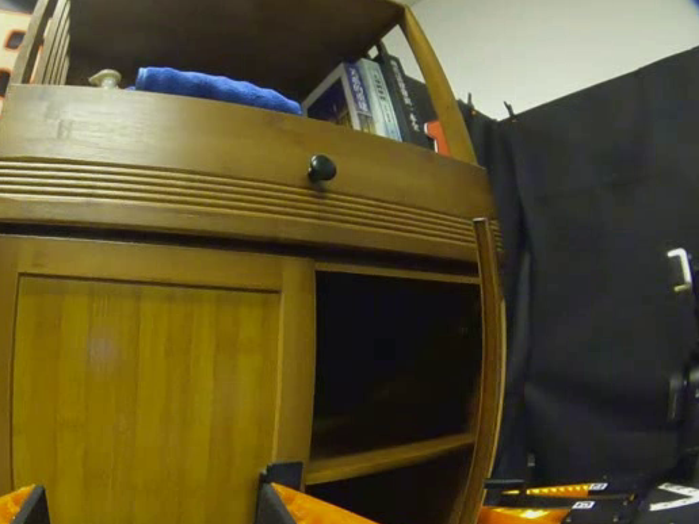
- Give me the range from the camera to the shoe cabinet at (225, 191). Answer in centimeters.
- 33.0 centimeters
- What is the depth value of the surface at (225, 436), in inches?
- 11.4 inches
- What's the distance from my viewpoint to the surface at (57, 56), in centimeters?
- 45.9 centimeters
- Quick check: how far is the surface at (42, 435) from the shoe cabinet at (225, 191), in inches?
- 9.9 inches
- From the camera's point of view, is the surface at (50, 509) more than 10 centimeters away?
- Yes
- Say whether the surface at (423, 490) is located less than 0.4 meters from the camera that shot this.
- No
